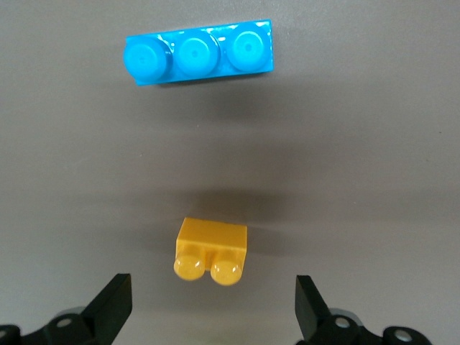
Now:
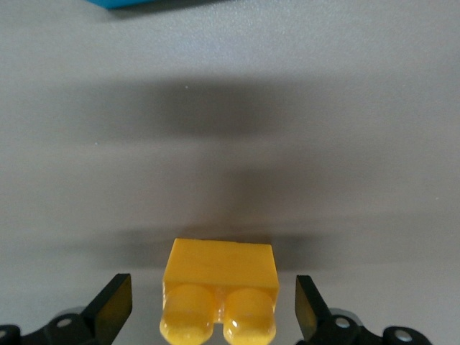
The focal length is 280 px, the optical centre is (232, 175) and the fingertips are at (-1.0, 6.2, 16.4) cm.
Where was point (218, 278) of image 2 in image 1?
[210, 243]
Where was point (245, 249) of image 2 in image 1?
[229, 228]
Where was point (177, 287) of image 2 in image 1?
[184, 245]
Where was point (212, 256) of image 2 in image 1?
[207, 230]
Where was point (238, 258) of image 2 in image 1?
[224, 232]
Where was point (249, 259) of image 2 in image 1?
[231, 234]
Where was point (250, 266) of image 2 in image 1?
[231, 238]
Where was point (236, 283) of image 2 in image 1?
[220, 246]
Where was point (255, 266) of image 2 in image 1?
[234, 238]
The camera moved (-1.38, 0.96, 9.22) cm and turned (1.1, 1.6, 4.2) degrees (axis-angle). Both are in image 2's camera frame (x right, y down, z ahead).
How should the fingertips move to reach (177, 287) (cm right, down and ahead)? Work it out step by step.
In image 1: (184, 245)
Lens distortion: small
With the camera's turn undone = (184, 245) rotated by (-1.1, -1.6, -4.2) degrees = (181, 255)
Disparity in y = 255 - 287 = -32 px
Pixels from centre = 255 - 175 = 80 px
Depth = (focal length * move down - pixels from centre * move ahead) / disparity = (280 * 0.96 - 80 * 9.22) / (-32) = (268.8 - 737.6) / (-32) = -468.8 / (-32) = 14.7 cm
Right of the camera = (x - centre x) * depth / focal length = (177 - 232) * 14.7 / 280 = -2.9 cm
Down from the camera = (y - centre y) * depth / focal length = (287 - 175) * 14.7 / 280 = 5.9 cm
Offset = (right, down, depth) - fingertips = (-2.9, 5.9, 14.7) - (-1.0, 6.2, 16.4) = (-1.9, -0.3, -1.7) cm
Between the fingers? yes
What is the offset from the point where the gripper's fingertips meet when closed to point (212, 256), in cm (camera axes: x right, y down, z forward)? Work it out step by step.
In image 1: (207, 230)
Lens distortion: small
With the camera's turn undone = (207, 230) rotated by (-1.1, -1.6, -4.2) degrees = (203, 238)
Disparity in y = 238 - 256 = -18 px
Pixels from centre = 238 - 175 = 63 px
Depth = (focal length * move down - pixels from centre * move ahead) / disparity = (280 * 0.96 - 63 * 9.22) / (-18) = (268.8 - 580.86) / (-18) = -312.06 / (-18) = 17.3 cm
Right of the camera = (x - centre x) * depth / focal length = (212 - 232) * 17.3 / 280 = -1.2 cm
Down from the camera = (y - centre y) * depth / focal length = (256 - 175) * 17.3 / 280 = 5.0 cm
Offset = (right, down, depth) - fingertips = (-1.2, 5.0, 17.3) - (-1.0, 6.2, 16.4) = (-0.2, -1.2, 0.9) cm
Between the fingers? maybe
